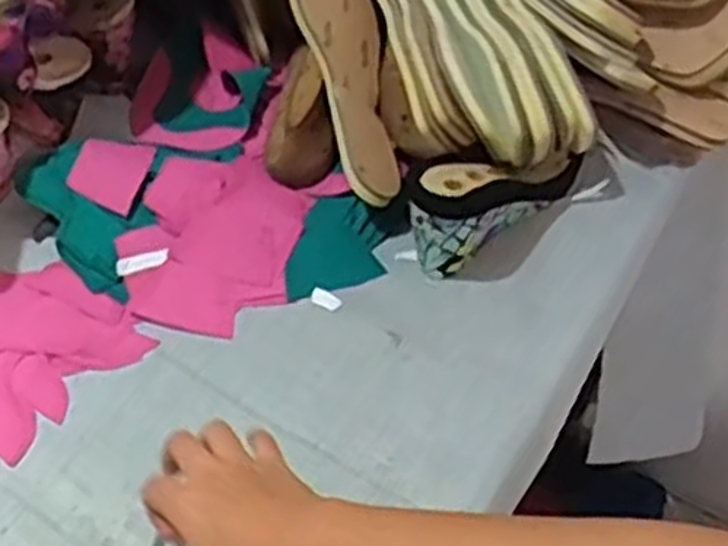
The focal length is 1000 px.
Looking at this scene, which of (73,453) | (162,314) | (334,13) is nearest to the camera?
(73,453)

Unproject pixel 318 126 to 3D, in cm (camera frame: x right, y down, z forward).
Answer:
(-3.6, -11.2, 79.6)

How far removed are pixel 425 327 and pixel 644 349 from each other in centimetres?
60.0

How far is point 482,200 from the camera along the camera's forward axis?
0.730 m

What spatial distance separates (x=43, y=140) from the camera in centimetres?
85.3

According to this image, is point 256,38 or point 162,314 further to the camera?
point 256,38

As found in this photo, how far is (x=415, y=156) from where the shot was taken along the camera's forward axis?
0.816 metres

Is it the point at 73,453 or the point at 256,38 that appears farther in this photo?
the point at 256,38

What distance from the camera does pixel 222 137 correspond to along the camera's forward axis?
852 millimetres

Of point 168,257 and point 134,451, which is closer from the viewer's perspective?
point 134,451

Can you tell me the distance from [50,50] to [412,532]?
53.4 cm

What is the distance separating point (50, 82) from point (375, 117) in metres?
0.254

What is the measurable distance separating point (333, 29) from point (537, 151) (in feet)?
0.622

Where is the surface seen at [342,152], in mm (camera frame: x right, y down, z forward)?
(-17, -89, 769)

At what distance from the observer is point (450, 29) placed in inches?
31.33

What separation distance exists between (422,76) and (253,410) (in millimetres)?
268

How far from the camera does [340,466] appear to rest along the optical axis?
2.202 ft

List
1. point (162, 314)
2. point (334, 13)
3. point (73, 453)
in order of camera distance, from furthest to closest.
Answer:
point (334, 13) → point (162, 314) → point (73, 453)

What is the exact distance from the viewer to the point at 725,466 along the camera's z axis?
1.323m

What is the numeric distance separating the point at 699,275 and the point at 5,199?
770mm

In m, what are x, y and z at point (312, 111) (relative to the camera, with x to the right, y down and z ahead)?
(-0.040, -0.124, 0.797)

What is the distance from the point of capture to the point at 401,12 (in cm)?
80.1

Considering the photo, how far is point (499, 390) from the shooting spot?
71.9cm
